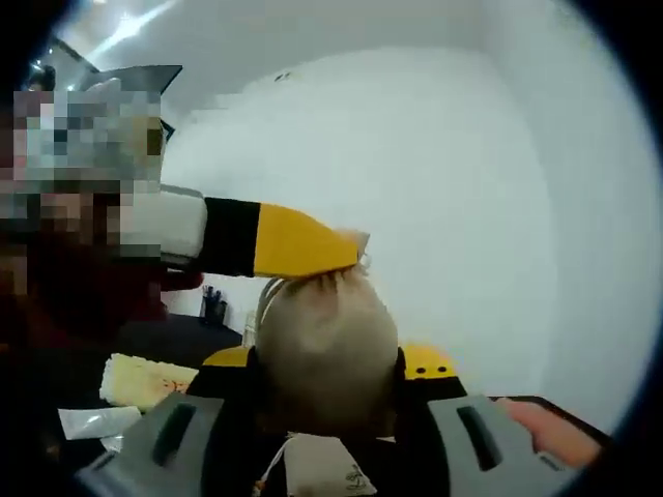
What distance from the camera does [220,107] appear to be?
137.3 centimetres

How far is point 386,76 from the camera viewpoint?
83.8 cm

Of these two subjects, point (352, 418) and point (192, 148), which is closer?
point (352, 418)

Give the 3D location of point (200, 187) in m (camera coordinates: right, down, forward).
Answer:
(-0.737, -0.345, 1.048)

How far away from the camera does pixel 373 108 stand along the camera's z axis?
2.597 feet

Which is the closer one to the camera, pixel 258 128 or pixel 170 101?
pixel 258 128

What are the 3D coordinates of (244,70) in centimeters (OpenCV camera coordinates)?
(-67.3, -140.0, 119.1)

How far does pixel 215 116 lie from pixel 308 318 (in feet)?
6.17

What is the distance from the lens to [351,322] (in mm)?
89

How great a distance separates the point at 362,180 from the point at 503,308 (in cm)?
59.2

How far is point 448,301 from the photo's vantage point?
0.51m

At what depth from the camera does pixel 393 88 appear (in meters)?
0.80

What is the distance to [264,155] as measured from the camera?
91.4cm

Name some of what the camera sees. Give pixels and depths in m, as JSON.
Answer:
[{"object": "pouch", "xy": [326, 346], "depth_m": 0.084}]

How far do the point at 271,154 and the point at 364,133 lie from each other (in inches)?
16.50

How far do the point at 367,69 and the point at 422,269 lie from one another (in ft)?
3.64

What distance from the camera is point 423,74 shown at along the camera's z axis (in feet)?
2.52
